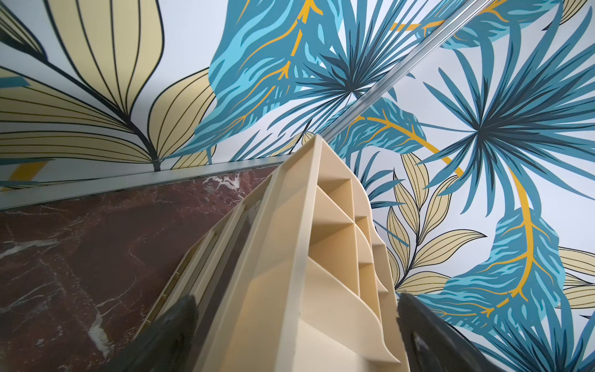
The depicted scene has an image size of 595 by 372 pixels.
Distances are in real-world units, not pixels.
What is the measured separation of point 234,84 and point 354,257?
0.944 ft

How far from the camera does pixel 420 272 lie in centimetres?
68.6

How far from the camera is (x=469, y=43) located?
53.4 centimetres

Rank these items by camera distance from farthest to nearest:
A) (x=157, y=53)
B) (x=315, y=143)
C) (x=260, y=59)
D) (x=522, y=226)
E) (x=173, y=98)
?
1. (x=522, y=226)
2. (x=260, y=59)
3. (x=173, y=98)
4. (x=157, y=53)
5. (x=315, y=143)

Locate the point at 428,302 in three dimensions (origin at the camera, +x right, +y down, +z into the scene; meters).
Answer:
(0.437, 0.363, 0.689)

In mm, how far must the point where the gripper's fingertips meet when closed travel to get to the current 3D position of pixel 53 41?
260

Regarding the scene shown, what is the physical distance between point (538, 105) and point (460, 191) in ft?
0.79

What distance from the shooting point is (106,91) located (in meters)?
0.22

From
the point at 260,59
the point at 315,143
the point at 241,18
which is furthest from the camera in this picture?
the point at 260,59

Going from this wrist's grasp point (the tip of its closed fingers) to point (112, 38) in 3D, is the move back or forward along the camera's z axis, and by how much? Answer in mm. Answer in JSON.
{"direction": "forward", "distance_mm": 90}

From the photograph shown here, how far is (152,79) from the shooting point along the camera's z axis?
23.8 cm

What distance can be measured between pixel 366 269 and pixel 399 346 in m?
0.07

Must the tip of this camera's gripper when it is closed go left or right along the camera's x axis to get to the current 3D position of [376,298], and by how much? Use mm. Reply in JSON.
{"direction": "right", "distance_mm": 67}

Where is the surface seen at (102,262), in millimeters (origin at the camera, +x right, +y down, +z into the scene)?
(-243, 90, 259)

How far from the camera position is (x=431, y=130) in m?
0.61

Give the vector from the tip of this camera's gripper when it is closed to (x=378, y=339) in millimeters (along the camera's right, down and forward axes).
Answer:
(63, 63, 68)

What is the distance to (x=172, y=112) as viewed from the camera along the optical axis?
294 mm

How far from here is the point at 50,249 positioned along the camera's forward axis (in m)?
0.23

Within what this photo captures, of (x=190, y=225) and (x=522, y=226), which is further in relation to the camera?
(x=522, y=226)

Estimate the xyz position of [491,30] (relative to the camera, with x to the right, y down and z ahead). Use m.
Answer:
(0.477, -0.354, 0.509)

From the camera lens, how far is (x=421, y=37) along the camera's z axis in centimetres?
55.4

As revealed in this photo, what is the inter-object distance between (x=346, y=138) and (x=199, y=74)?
56.6cm

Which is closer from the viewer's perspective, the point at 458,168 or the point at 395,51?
the point at 395,51

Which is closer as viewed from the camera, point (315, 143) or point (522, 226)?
point (315, 143)

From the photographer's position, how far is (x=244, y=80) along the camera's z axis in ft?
1.06

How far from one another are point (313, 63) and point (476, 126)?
480mm

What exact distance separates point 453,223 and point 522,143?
24.3cm
